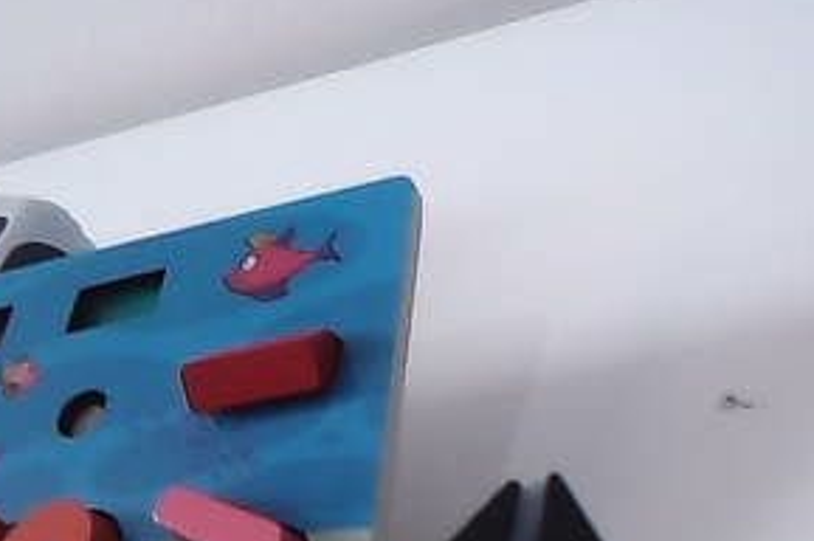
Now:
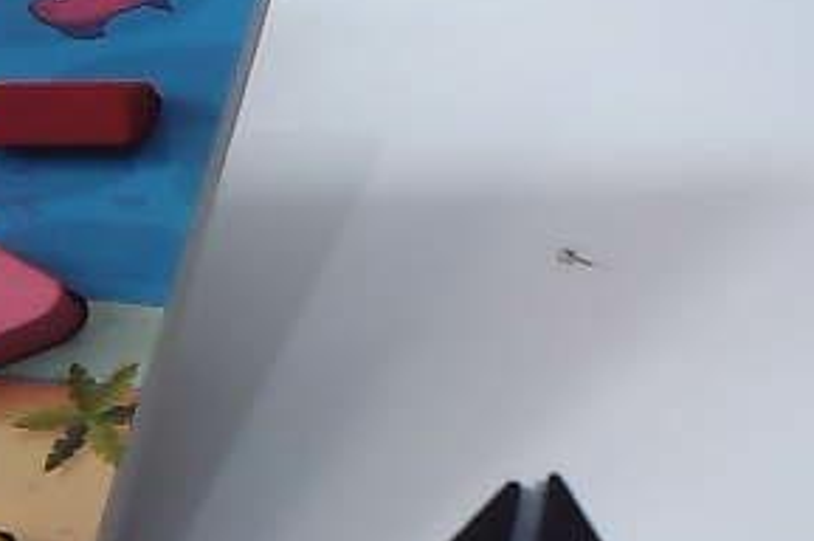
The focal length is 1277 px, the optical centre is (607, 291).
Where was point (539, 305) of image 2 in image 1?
[708, 458]
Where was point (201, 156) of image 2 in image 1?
[383, 385]
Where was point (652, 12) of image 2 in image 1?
[773, 150]
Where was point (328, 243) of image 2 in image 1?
[510, 433]
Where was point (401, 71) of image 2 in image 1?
[552, 255]
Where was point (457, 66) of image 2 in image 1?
[602, 239]
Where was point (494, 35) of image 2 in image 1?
[631, 203]
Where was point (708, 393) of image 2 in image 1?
out of view
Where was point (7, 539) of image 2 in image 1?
out of view
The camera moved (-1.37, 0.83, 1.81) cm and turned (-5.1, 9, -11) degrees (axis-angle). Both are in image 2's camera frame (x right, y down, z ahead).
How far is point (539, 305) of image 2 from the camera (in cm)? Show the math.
Match in image 1: (708, 458)
Lens distortion: small
With the camera's turn undone = (708, 458) rotated by (5.1, -9, 11) degrees = (485, 341)
Disparity in x = 485 − 539 = -54 px
Pixels from centre = 485 − 607 = -122 px
Depth = (focal length × move right − pixels from centre × move ahead) ÷ disparity = (1277 × (-1.37) − (-122) × 1.81) ÷ (-54) = (-1749.49 − (-220.82)) ÷ (-54) = -1528.67 ÷ (-54) = 28.3 cm
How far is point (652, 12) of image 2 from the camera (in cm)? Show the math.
Match in image 1: (773, 150)
Lens distortion: small
With the camera's turn undone = (773, 150) rotated by (5.1, -9, 11) degrees = (608, 51)
Disparity in x = 608 − 652 = -44 px
Pixels from centre = 608 − 607 = 1 px
Depth = (focal length × move right − pixels from centre × move ahead) ÷ disparity = (1277 × (-1.37) − 1 × 1.81) ÷ (-44) = (-1749.49 − 1.81) ÷ (-44) = -1751.3 ÷ (-44) = 39.8 cm
